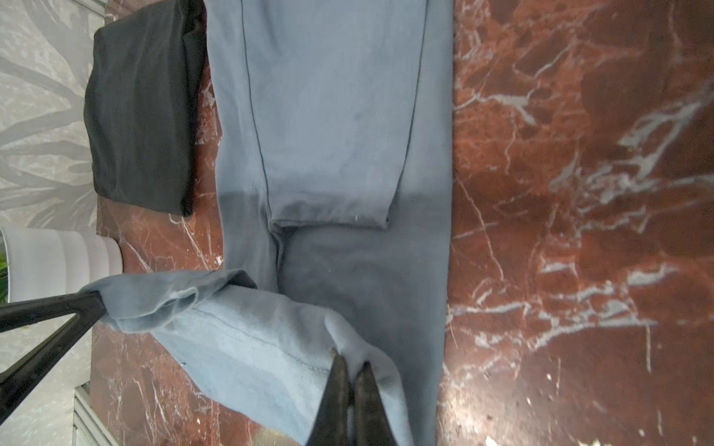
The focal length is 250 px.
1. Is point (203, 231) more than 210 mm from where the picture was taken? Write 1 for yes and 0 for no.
1
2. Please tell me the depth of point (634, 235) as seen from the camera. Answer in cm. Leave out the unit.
12.7
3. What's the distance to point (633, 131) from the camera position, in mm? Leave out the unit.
127
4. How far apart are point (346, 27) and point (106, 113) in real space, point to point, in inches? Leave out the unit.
15.8
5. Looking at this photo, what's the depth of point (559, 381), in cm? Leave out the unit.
14.2
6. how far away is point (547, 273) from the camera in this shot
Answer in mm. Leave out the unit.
144
